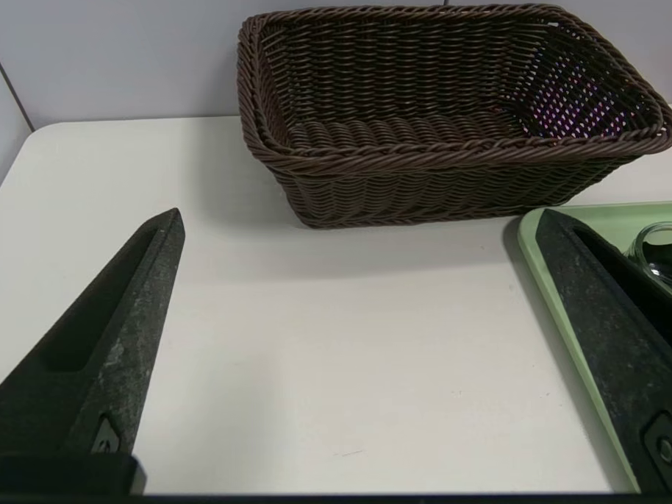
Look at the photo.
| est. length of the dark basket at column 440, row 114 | 11.7 inches |
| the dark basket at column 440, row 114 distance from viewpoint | 18.6 inches |
